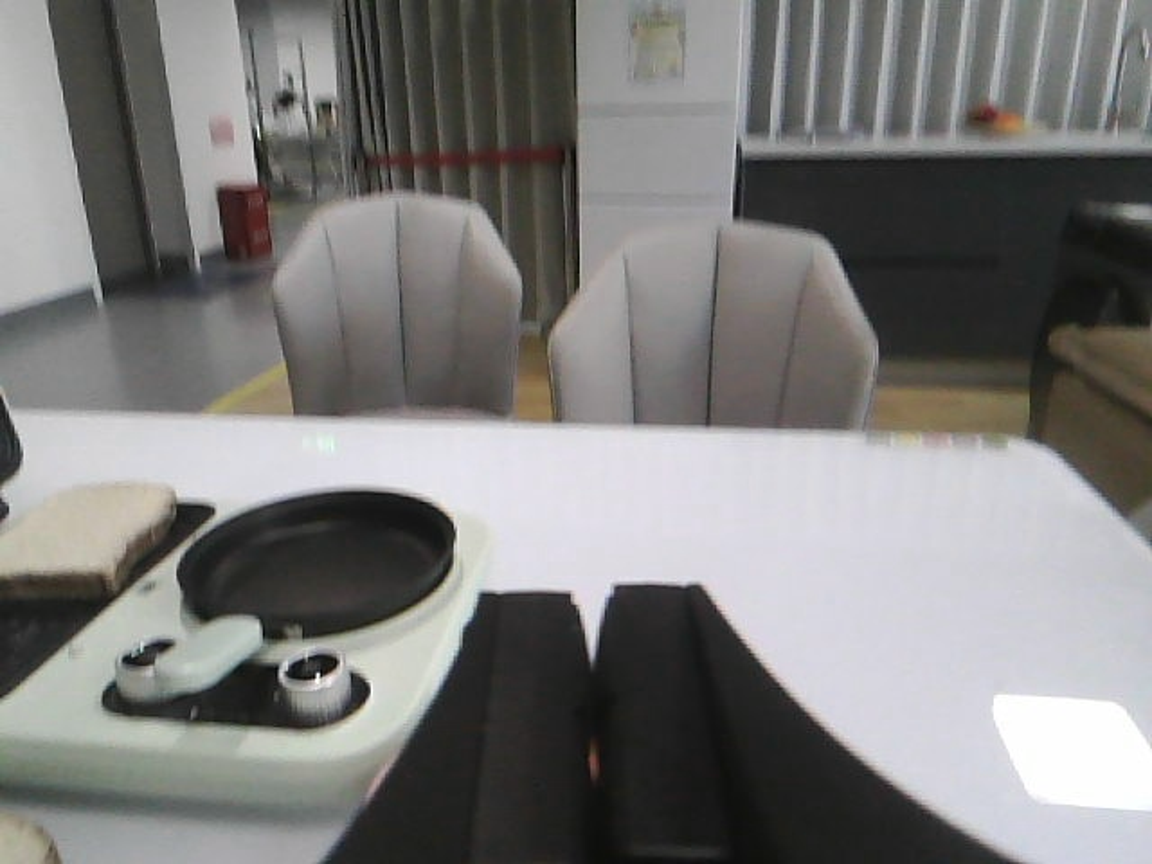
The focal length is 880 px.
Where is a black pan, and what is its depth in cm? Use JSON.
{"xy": [326, 562], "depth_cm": 57.8}
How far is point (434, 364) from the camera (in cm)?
188.7
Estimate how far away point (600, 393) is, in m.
1.366
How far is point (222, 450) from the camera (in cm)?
91.2
